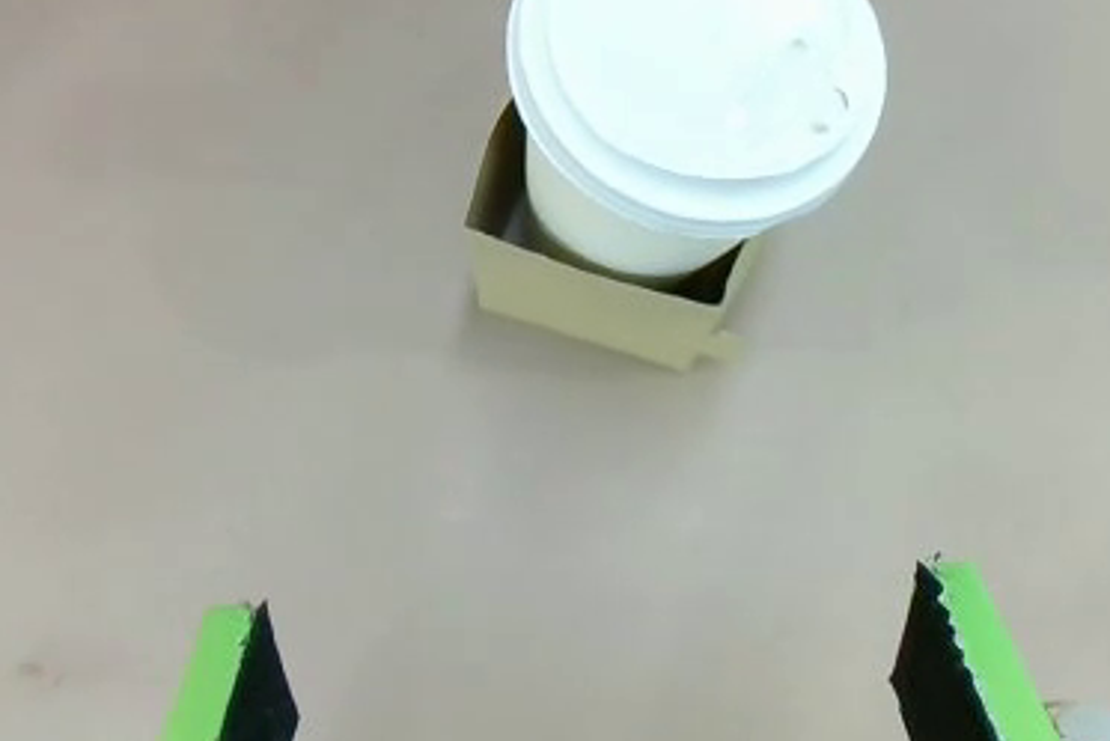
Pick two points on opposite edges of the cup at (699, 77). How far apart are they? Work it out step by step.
True size ≈ 8.5 cm
Edges: (520, 108), (881, 46)
Apparent size = √((881 − 520)² + (108 − 46)²) = 366 px
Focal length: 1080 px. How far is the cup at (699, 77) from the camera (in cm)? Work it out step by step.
Distance = focal length × true size ÷ apparent size = 1080 × 8.5 ÷ 366 = 25.1 cm
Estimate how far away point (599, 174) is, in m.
0.234
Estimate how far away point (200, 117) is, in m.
0.429
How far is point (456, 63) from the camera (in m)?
0.433
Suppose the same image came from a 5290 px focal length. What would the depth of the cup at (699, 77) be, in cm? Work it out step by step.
Distance = focal length × true size ÷ apparent size = 5290 × 8.5 ÷ 366 = 122.9 cm
